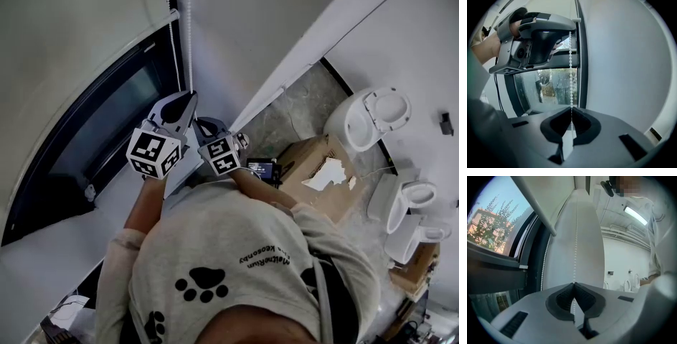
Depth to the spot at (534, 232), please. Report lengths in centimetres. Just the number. 14.7
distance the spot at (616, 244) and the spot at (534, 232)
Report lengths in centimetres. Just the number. 259.8
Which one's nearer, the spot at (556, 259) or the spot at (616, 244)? spot at (556, 259)
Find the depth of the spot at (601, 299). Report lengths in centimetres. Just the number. 4.6
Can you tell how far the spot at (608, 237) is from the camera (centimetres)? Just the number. 169.9
